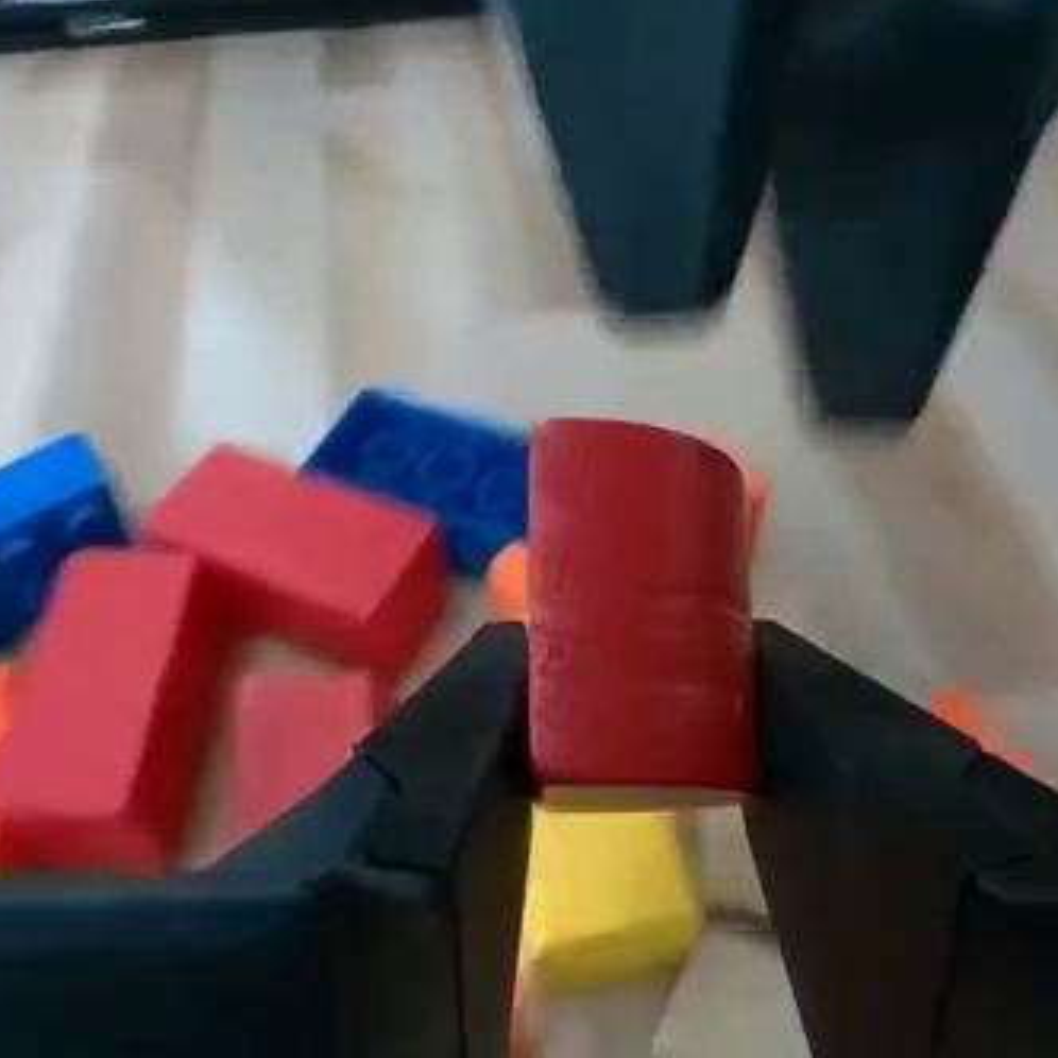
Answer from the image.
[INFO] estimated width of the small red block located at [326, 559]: 4cm
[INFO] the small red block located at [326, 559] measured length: 7cm
